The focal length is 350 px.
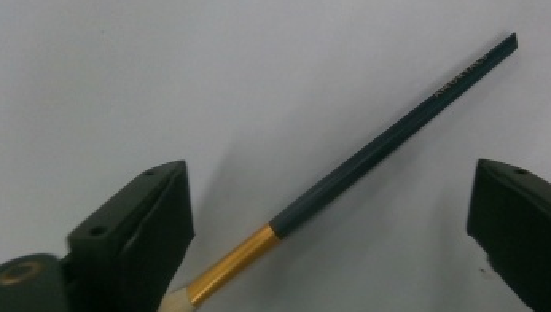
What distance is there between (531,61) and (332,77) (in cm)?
7.3

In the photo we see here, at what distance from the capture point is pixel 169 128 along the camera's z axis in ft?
0.404

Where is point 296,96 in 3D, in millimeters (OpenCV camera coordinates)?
(8, -21, 121)

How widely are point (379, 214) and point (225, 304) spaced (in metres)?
0.063

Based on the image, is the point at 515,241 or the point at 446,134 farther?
the point at 446,134

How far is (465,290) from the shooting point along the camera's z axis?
4.69 inches

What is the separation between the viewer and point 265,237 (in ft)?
0.394

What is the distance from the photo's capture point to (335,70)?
0.121 metres

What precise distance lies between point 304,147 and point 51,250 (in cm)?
9.5

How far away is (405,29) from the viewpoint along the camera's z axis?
0.120 m

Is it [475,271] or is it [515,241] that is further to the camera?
[475,271]

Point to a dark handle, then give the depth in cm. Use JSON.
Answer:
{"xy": [389, 144], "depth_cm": 11.9}

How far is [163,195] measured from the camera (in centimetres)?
7.8

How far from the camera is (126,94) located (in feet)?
0.406

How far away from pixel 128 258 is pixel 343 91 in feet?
0.285

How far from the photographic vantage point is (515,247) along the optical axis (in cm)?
7.4

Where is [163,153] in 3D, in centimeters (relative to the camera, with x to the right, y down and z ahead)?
(-3.9, -0.1, 12.3)
